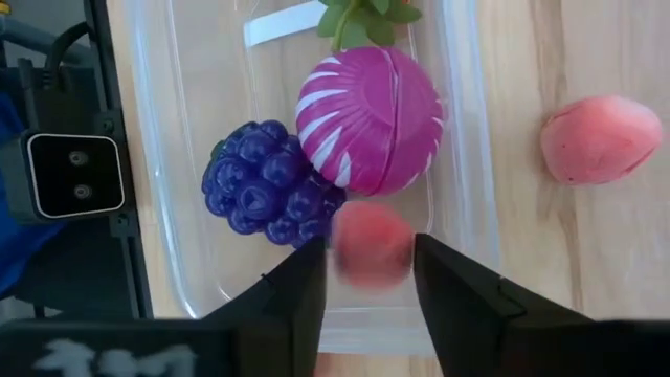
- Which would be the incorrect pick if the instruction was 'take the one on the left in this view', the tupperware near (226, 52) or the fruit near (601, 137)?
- the fruit
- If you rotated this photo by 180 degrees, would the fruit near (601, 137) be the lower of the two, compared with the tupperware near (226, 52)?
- no
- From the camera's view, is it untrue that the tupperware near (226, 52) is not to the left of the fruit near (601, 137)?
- yes
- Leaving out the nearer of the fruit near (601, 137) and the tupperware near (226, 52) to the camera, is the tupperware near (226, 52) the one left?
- yes
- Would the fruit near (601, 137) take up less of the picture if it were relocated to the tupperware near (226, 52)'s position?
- yes
